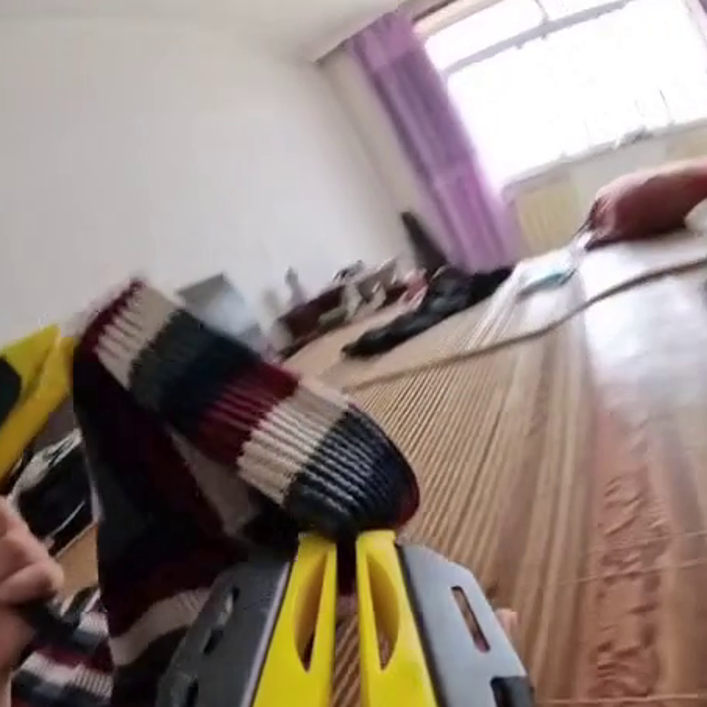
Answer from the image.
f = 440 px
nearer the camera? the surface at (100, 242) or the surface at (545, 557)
The surface at (545, 557).
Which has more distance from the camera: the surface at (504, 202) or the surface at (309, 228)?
The surface at (504, 202).
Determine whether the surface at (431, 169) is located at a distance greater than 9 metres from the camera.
No.
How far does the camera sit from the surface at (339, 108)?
About 4.35 metres.
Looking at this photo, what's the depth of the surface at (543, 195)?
About 3.96 metres.
